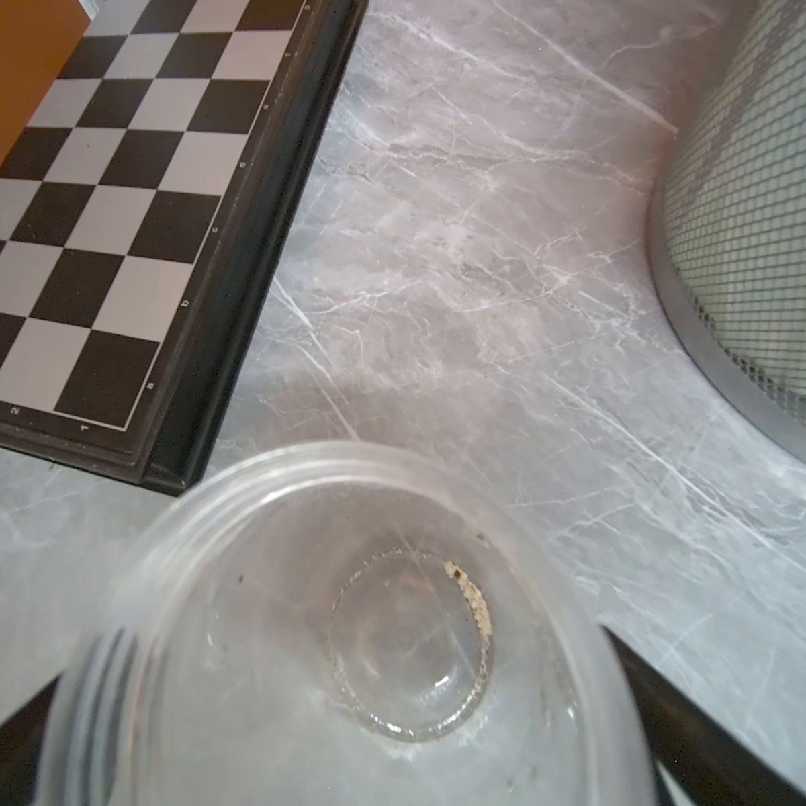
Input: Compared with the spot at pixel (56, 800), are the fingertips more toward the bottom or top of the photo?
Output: top
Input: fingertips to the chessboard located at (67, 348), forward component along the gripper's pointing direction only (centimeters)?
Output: 11.7
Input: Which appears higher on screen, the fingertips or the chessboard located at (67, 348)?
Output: the chessboard located at (67, 348)
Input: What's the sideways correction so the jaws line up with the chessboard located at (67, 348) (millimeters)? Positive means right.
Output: -124
